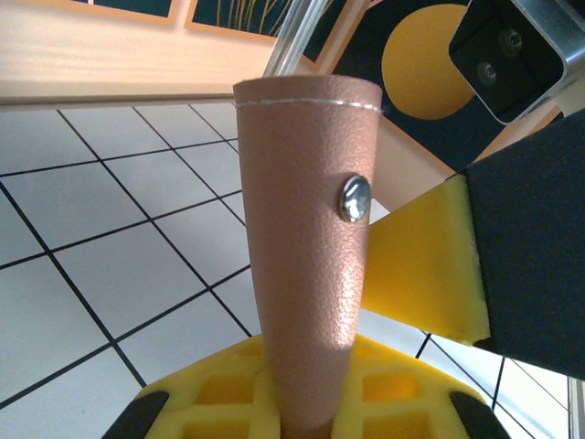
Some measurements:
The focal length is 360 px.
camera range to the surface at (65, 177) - 37 centimeters
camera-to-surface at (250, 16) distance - 62 centimeters
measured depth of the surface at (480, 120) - 58 centimeters
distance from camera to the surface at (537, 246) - 6 centimeters
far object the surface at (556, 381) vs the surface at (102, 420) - the surface at (556, 381)
